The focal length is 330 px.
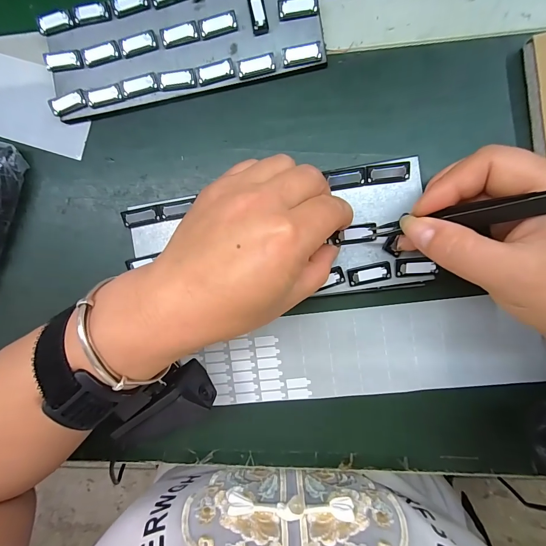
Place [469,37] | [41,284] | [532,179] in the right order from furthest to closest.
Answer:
[41,284]
[469,37]
[532,179]

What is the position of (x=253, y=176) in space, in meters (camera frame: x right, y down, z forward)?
(-0.010, -0.050, 0.169)

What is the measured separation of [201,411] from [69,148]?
9.81 inches

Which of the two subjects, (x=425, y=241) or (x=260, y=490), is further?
(x=260, y=490)

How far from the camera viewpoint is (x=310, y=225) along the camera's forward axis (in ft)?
0.505

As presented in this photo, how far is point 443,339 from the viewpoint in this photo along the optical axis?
0.749ft

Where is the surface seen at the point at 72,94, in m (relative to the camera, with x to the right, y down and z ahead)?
(-0.145, -0.129, 0.230)

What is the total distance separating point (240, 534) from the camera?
0.192 m

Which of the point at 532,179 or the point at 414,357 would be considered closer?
the point at 532,179

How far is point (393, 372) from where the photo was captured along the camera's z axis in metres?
0.235

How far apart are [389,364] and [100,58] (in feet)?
0.993

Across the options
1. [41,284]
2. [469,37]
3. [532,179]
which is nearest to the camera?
[532,179]

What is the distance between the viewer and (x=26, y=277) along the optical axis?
0.855 ft

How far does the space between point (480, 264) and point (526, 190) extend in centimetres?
3.7

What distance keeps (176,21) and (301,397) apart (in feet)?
0.935

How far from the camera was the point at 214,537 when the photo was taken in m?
0.189

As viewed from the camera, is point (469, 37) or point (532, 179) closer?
point (532, 179)

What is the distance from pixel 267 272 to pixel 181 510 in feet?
0.553

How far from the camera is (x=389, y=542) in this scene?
0.620 ft

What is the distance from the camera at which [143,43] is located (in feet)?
0.745

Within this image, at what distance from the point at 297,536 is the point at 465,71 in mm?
316

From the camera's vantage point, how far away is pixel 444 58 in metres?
0.223

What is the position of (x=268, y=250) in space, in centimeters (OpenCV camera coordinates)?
(-0.2, -1.0, 14.5)
